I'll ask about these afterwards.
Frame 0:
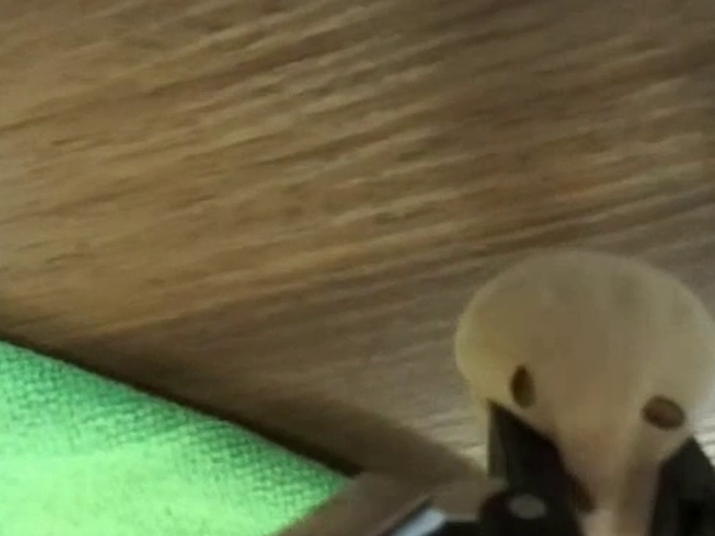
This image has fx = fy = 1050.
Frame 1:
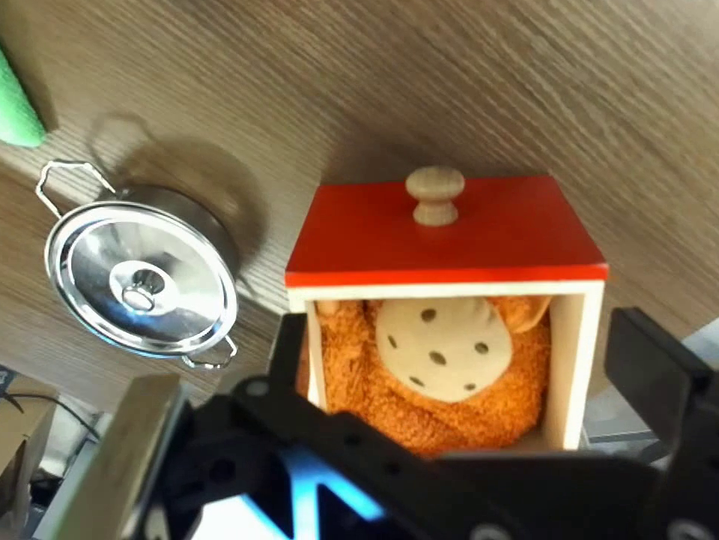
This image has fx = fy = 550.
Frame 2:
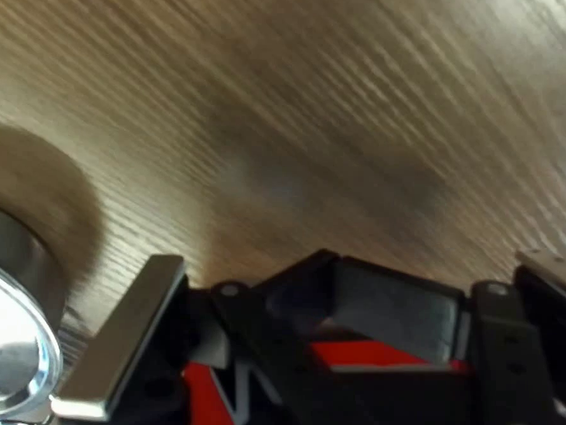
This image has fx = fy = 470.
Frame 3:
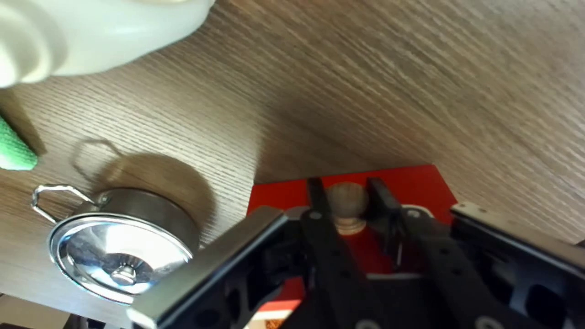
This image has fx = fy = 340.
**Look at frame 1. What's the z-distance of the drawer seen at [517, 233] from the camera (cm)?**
21.3 cm.

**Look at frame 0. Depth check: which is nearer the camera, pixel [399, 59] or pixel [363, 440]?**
Pixel [399, 59].

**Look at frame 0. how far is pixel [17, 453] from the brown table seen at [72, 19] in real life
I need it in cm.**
9.5 cm.

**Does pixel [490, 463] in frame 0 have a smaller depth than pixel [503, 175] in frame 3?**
Yes.

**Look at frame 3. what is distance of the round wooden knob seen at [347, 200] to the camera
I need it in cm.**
16.5 cm.

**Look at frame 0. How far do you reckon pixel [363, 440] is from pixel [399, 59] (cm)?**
8.5 cm.

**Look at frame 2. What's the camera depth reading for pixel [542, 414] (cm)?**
7.6 cm.

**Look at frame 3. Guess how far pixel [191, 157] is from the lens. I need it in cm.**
20.9 cm.

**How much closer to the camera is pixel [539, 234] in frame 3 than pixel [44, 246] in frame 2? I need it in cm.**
6.1 cm.

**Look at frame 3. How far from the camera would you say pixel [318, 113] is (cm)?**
18.6 cm.

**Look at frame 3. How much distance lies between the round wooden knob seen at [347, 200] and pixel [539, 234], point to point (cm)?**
7.7 cm.

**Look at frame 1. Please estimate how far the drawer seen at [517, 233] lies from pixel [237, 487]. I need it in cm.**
14.4 cm.

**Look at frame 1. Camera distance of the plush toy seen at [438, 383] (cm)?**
21.9 cm.

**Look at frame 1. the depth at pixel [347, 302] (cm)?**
23.2 cm.

